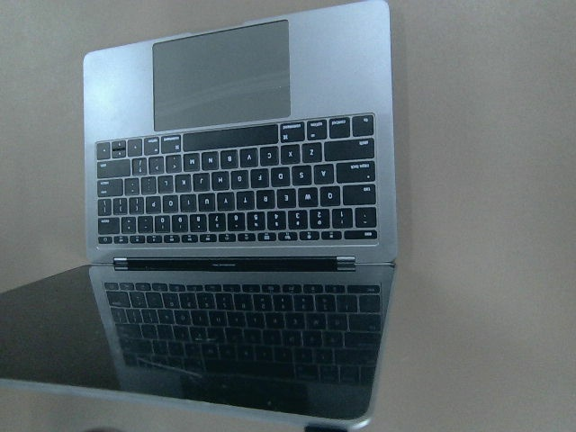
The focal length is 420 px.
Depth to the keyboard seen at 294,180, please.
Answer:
36 centimetres.
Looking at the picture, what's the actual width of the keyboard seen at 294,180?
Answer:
10 centimetres.
